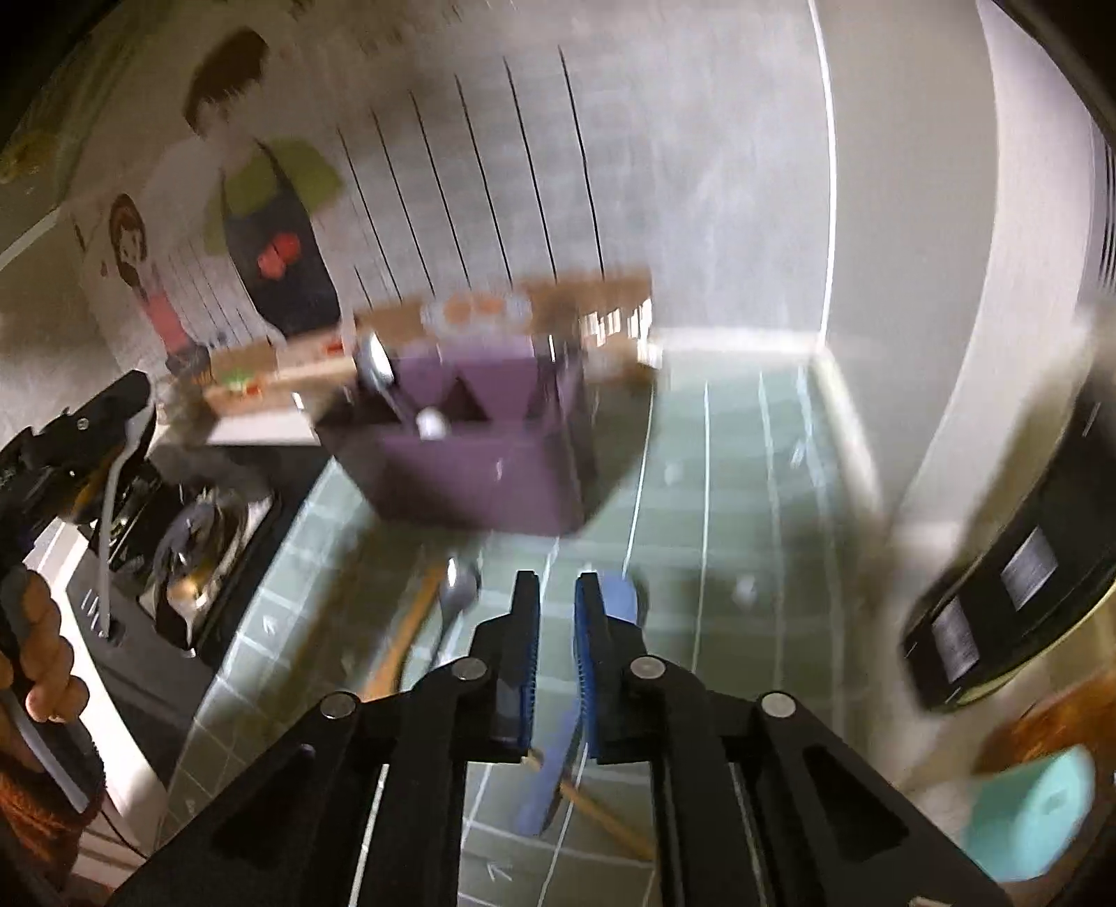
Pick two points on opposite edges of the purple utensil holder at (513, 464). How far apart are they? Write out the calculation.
Real size ≈ 13.0 cm
Edge pixels: (449, 527), (464, 348)
Size in the image = √((464 - 449)² + (527 - 348)²) = 180 px
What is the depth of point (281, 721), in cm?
22.4
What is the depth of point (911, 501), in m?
0.17
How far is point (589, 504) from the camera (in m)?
0.32
